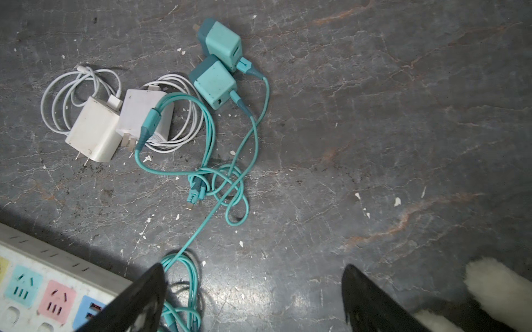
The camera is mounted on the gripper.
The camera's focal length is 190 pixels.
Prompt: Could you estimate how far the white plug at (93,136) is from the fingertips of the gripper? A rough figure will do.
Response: 9 inches

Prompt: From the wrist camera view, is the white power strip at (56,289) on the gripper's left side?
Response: yes

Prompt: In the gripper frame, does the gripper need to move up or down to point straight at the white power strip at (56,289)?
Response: down

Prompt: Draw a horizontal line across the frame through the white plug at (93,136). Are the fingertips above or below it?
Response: below

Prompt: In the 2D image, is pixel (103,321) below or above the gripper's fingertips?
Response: below

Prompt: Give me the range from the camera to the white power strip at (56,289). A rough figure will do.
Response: 8 inches

